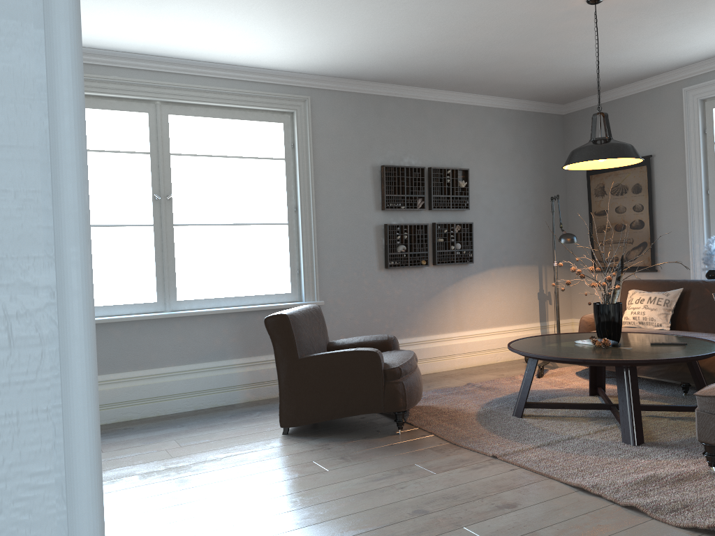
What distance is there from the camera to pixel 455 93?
6.14 meters

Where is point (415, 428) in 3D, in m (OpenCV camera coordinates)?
(0.37, 1.07, 4.02)

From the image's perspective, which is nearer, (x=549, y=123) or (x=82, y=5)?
(x=82, y=5)

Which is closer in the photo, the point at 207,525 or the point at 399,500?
the point at 207,525

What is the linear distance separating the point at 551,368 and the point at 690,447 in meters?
2.54

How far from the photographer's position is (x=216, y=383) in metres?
4.93

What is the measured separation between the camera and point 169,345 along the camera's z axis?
4798mm

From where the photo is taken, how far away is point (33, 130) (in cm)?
20

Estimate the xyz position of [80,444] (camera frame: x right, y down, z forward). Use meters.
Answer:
(-0.09, 0.06, 0.21)

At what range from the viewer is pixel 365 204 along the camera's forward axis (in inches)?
224

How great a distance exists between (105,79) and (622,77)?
460 centimetres

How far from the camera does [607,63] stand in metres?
5.43

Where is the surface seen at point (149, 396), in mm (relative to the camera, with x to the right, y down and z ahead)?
(-1574, 1003, 4676)

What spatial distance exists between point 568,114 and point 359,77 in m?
2.72

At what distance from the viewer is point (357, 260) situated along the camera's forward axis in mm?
5629

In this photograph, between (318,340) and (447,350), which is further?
(447,350)

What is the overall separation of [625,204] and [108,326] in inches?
196

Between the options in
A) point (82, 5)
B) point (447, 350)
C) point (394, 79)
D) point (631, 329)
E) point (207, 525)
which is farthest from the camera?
point (447, 350)

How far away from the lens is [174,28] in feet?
13.8

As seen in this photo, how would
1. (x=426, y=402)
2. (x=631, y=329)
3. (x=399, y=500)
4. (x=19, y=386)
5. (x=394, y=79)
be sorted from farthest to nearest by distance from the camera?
1. (x=394, y=79)
2. (x=631, y=329)
3. (x=426, y=402)
4. (x=399, y=500)
5. (x=19, y=386)

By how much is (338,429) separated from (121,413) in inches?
66.8

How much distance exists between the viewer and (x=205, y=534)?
2567mm

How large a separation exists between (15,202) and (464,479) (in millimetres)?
3133
